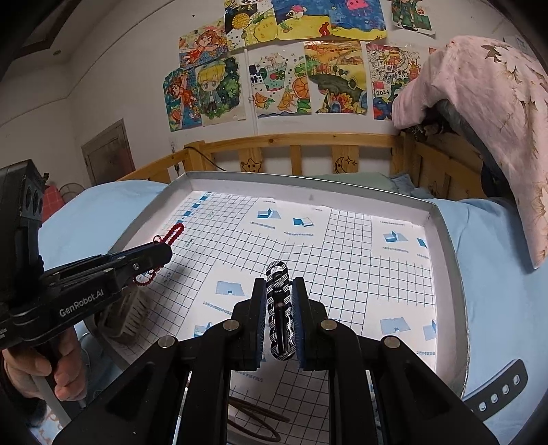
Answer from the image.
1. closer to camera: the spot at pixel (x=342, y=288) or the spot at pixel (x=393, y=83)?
The spot at pixel (x=342, y=288)
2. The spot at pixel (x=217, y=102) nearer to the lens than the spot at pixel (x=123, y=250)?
No
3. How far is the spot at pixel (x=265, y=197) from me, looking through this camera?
27.1 centimeters
